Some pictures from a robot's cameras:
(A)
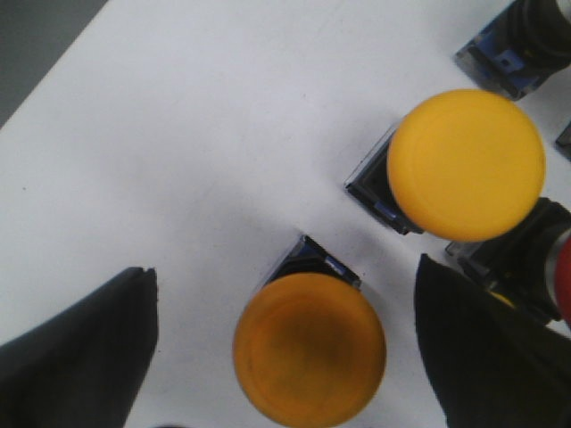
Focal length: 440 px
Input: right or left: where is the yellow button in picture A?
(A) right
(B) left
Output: A
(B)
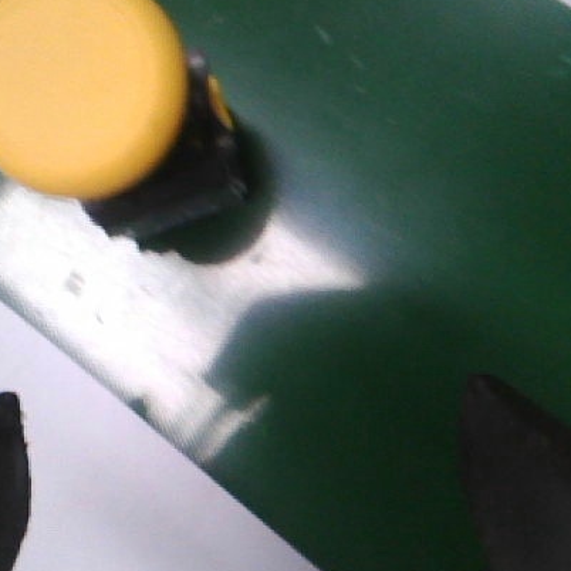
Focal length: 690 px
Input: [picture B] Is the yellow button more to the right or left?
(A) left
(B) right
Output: A
